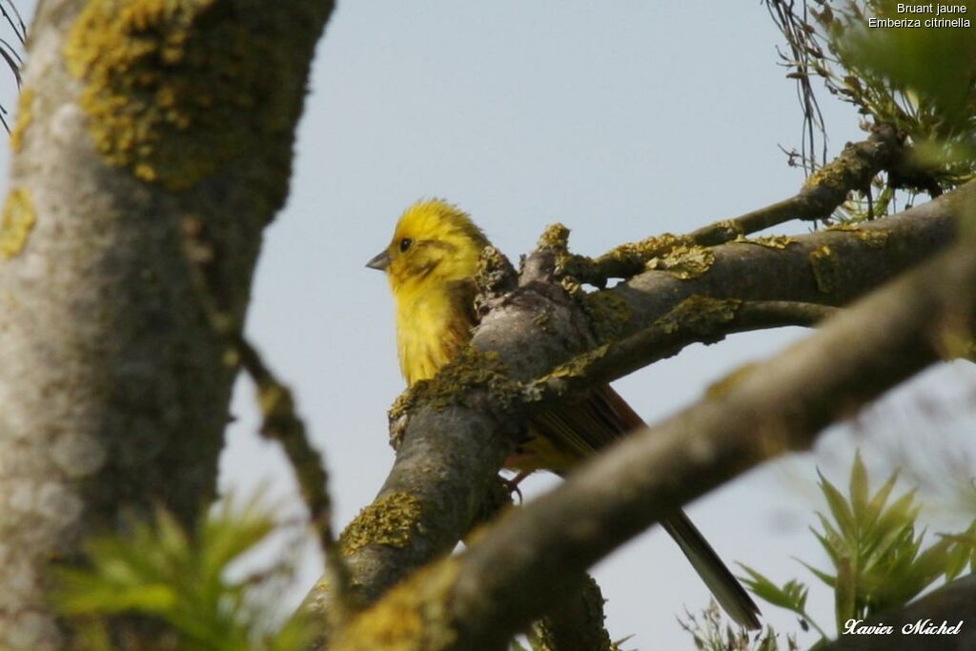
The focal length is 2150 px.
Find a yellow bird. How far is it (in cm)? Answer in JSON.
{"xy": [554, 434], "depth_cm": 57.4}
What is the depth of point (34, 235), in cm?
31.3
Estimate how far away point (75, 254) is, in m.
0.310
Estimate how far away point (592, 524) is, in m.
0.284
